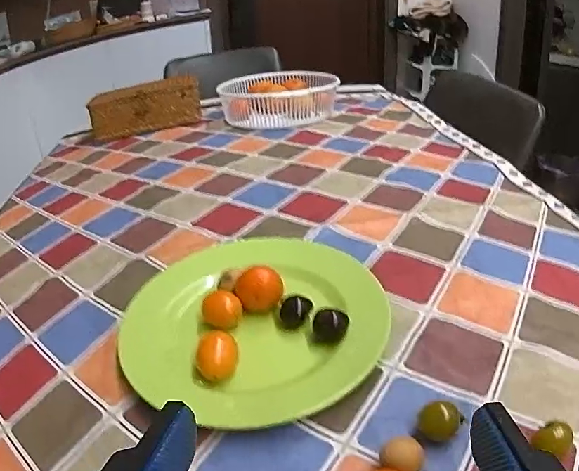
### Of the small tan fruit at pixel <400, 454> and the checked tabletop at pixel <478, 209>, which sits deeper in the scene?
The checked tabletop sits farther back.

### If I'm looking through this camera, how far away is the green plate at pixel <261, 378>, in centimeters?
Its depth is about 29.8 cm.

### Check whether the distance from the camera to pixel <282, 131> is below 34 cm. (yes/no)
no

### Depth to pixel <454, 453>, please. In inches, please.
Its depth is about 9.2 in.

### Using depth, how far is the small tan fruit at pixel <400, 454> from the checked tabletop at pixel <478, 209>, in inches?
Roughly 14.9 in.

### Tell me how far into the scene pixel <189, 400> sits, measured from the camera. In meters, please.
Approximately 0.271 m.

